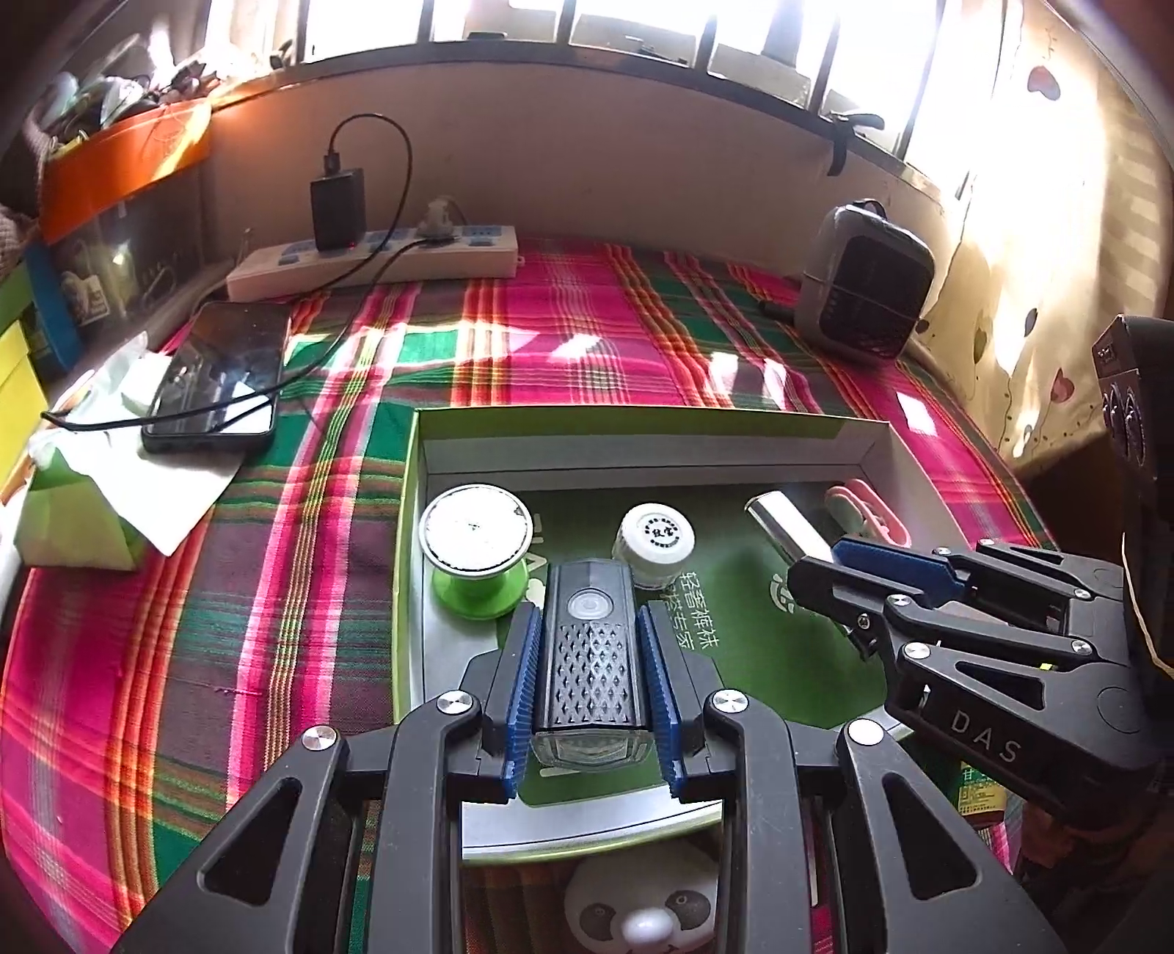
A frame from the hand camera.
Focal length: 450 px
The longest measurement of the green-and-white spool is around 4.4 centimeters.
In this image, the depth of the green box is roughly 19.2 centimeters.
The estimated width of the green-and-white spool is 3.0 centimeters.
